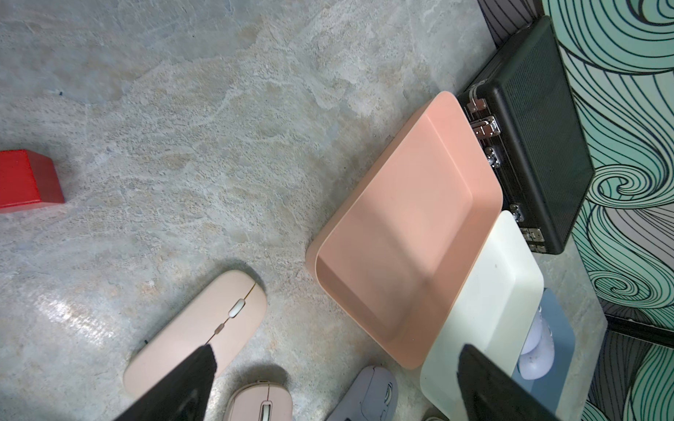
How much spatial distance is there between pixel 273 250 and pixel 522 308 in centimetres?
43.4

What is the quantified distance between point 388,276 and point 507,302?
278 millimetres

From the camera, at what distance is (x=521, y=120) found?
1.119 ft

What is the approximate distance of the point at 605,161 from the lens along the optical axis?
48.2 centimetres

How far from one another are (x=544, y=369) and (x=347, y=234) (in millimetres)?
455

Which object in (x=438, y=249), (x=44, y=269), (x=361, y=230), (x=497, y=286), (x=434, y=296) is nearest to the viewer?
(x=44, y=269)

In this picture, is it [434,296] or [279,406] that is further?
[434,296]

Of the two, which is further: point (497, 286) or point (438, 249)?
point (497, 286)

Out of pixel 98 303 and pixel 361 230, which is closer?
pixel 98 303

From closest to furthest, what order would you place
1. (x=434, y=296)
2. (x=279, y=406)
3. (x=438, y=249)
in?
(x=279, y=406) < (x=434, y=296) < (x=438, y=249)

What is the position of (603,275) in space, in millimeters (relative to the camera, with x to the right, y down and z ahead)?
(707, 161, 651)

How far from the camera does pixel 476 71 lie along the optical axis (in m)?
0.40

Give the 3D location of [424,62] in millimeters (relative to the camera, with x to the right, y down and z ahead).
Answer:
(120, -190, 342)

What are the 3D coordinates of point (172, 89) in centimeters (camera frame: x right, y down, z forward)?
(-13.4, -9.2, 20.1)

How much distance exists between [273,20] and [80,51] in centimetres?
15.3

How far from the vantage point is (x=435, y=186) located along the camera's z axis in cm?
34.9

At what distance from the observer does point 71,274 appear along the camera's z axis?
0.559ft

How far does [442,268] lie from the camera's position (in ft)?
1.12

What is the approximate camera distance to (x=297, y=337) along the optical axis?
0.820 feet

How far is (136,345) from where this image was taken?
0.615 feet

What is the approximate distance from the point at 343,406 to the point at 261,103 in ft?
1.01

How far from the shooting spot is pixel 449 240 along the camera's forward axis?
36.1 centimetres

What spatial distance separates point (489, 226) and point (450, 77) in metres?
0.21
